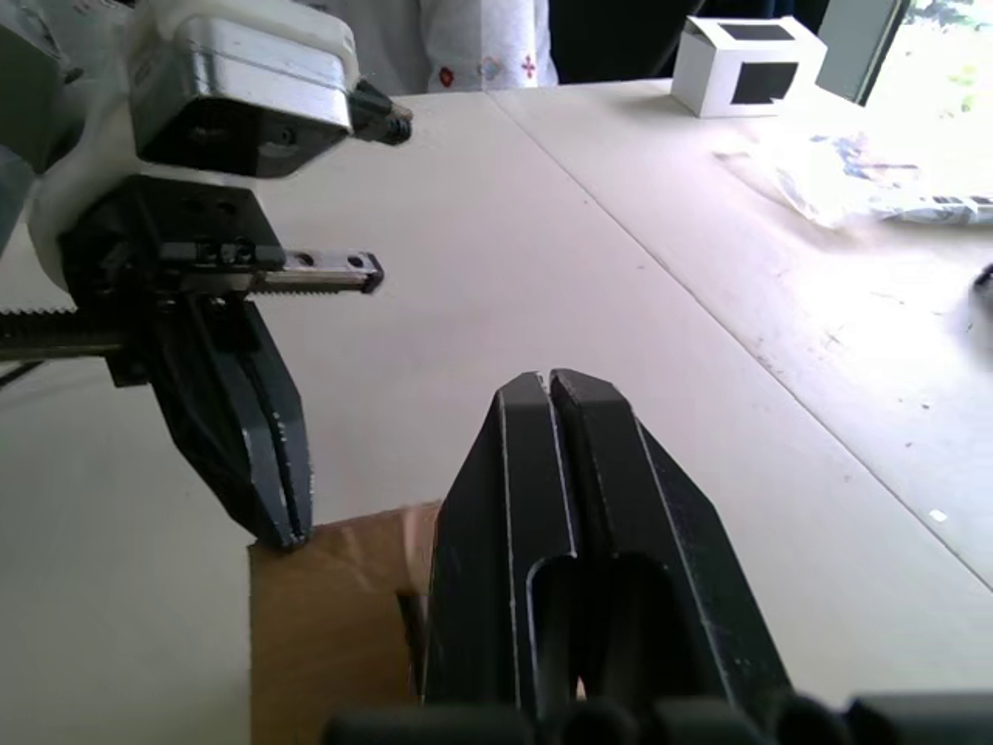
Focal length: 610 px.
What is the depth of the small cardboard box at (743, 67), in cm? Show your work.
True size ≈ 13.0 cm
Edges: (675, 67), (820, 67)
Size in the image = 820 - 675 = 145 px
Distance = focal length · true size / size in the image = 610 · 13.0 / 145 = 54.7 cm
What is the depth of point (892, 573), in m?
0.215
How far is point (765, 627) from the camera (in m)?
0.058
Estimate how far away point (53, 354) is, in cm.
14.2
